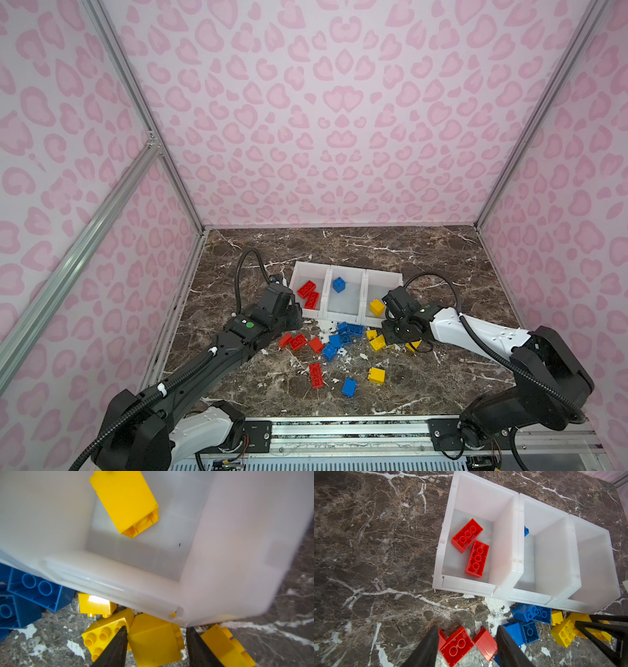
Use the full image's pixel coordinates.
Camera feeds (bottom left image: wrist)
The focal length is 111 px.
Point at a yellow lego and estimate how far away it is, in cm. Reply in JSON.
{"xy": [153, 640], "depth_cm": 8.9}
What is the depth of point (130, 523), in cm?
7.5
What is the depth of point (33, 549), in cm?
6.5
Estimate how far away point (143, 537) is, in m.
0.11
